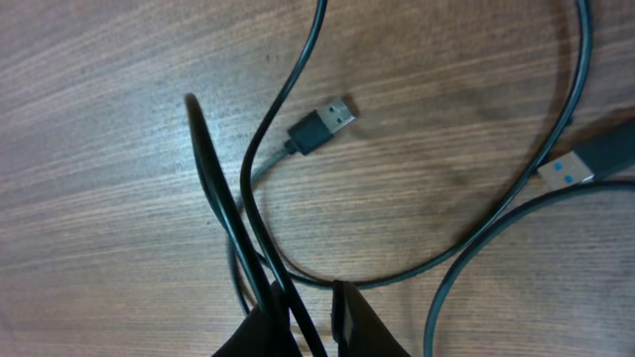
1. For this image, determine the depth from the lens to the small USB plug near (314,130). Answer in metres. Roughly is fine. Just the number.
0.15
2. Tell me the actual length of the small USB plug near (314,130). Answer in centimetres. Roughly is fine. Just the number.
4
